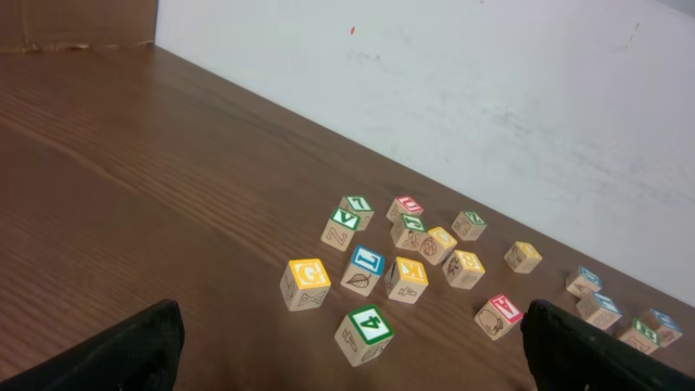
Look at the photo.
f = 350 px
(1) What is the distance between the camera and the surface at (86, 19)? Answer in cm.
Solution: 52
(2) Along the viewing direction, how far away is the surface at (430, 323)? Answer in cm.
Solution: 34
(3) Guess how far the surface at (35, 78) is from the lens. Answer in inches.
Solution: 17
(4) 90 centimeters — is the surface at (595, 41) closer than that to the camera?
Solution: Yes.
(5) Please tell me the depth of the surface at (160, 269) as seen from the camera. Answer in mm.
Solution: 278
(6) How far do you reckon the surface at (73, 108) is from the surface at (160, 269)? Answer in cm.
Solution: 27
